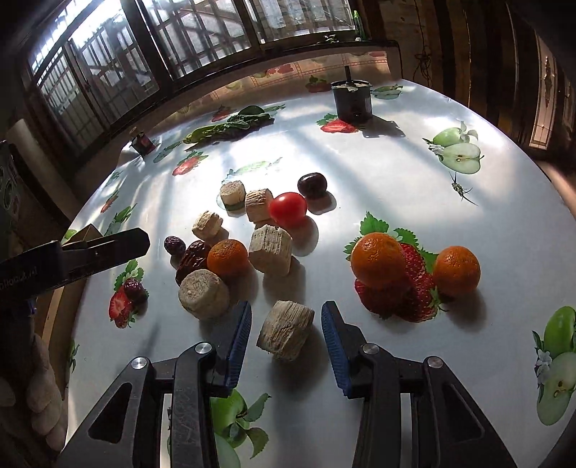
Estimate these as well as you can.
Q: Find the distance between pixel 376,350 and the camera. Report lengths in mm. Answer in JSON.
A: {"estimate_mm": 73}
Q: Determine the additional camera distance of the cherry tomato at 288,208 over the beige cylindrical chunk at 286,334. Report lengths in mm. Answer in JSON.
A: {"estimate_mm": 58}
Q: From the camera, how far is the dark plum at 312,184? Report lengths in mm. Answer in JSON.
A: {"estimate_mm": 184}
Q: Let me know the depth of pixel 361,204. Report lengths in mm. Answer in JSON.
A: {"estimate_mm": 177}
Q: Work out how far the dark plum at 312,184 is from the cherry tomato at 288,208. Report lengths in mm. Answer in JSON.
A: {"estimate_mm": 38}
Q: Out of pixel 248,266 and the dark cup at 351,99, which one is the farther away? Answer in JSON.
A: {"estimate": "dark cup at 351,99"}
Q: Given pixel 425,355 and pixel 380,364, return the one farther from the camera. Answer in JSON.
A: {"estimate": "pixel 425,355"}
